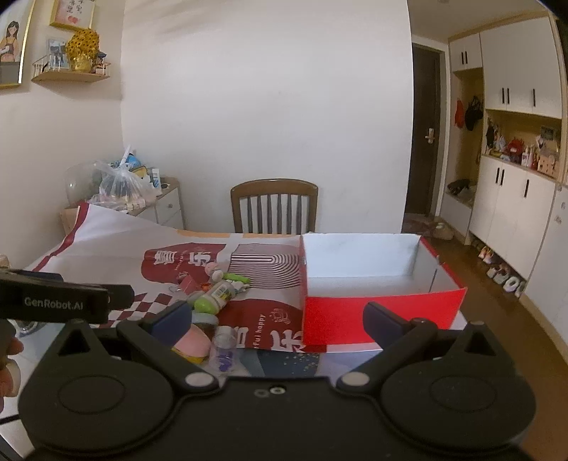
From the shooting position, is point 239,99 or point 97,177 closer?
point 97,177

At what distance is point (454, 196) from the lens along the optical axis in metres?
2.518

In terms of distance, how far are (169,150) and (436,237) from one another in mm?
2694

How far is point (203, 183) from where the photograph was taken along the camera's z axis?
142.7 centimetres

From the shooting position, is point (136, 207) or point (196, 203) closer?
point (136, 207)

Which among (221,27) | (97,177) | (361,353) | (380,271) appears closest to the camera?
(361,353)

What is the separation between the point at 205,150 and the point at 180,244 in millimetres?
773

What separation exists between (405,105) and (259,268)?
1211 millimetres

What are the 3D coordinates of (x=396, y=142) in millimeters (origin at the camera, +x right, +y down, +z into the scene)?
(645, -544, 1268)

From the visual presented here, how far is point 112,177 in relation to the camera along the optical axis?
95.1cm

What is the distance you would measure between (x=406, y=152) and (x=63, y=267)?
164.4 cm

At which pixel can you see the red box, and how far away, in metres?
(382, 284), 0.569 metres

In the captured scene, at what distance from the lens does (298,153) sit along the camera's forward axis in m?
1.332

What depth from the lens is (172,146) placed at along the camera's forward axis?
1.340 m

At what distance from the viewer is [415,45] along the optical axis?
2095mm

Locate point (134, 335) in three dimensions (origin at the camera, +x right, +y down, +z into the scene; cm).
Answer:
(-4.6, 3.0, 7.1)

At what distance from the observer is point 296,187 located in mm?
1372

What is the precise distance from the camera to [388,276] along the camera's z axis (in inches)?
23.33
